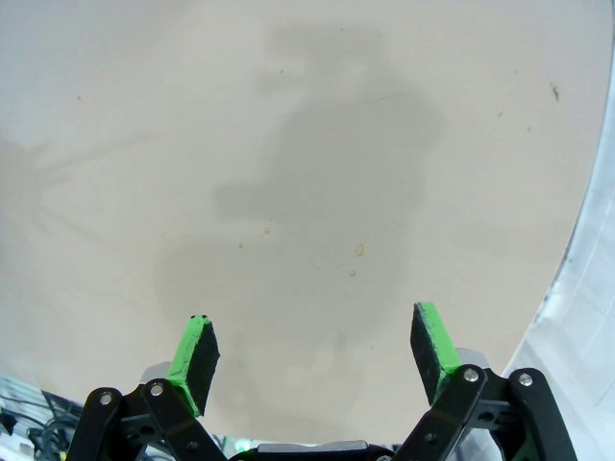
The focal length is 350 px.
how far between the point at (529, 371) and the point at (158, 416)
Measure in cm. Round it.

The 3D distance between the point at (529, 371) and the point at (158, 416) comes to 11 centimeters.

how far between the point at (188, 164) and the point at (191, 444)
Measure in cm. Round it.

The 3D distance between the point at (188, 164) and the point at (191, 444) comes to 22 centimeters.

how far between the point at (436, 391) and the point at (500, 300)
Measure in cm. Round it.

The 3D distance between the point at (436, 391) and the point at (500, 300) comes to 27 centimeters.

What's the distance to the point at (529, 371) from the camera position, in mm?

Measured from the camera, the point at (529, 371) is 88 millimeters away.

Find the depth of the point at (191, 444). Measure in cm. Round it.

The estimated depth of the point at (191, 444) from the camera is 7 centimeters.

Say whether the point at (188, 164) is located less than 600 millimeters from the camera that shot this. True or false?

true

